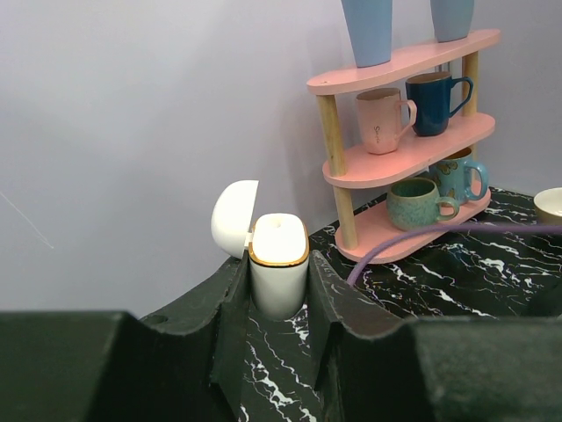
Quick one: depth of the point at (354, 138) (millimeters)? Approx. 808 millimeters.
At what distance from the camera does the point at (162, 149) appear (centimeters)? Approx. 59.7 centimeters.
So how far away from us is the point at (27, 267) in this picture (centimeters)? Approx. 54.5 centimeters.
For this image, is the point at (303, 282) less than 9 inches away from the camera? Yes.
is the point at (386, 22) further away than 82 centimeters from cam No.
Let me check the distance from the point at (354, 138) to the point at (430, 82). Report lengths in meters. Approx. 0.213 meters.
